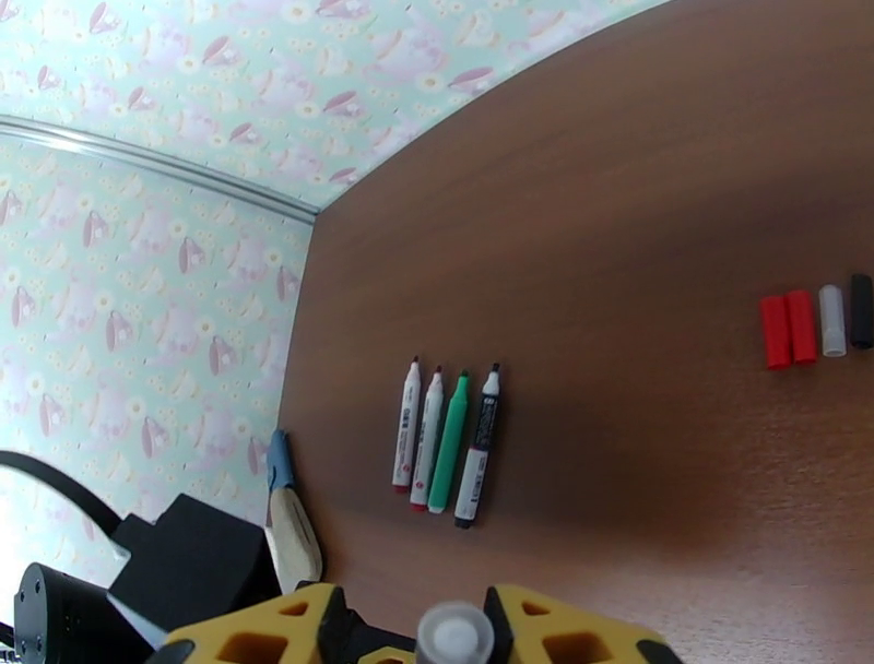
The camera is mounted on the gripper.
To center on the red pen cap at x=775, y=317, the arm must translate right.
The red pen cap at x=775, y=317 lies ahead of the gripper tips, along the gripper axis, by 123 mm.
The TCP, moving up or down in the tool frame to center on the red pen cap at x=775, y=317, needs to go 20 mm up.
